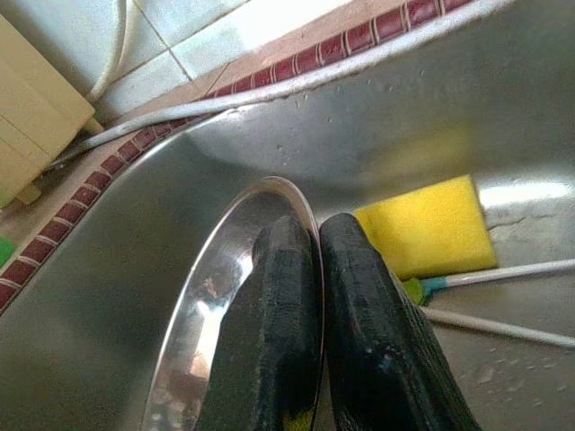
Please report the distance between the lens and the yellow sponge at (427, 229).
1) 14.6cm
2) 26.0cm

2)

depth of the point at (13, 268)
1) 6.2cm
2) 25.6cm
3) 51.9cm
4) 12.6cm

2)

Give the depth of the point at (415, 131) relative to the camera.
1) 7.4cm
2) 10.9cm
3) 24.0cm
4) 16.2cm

3)

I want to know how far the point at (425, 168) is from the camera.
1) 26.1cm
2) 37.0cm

1)

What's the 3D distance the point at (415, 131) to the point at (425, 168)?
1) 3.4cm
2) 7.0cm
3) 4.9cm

1)

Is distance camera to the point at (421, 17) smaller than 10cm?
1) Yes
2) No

2)

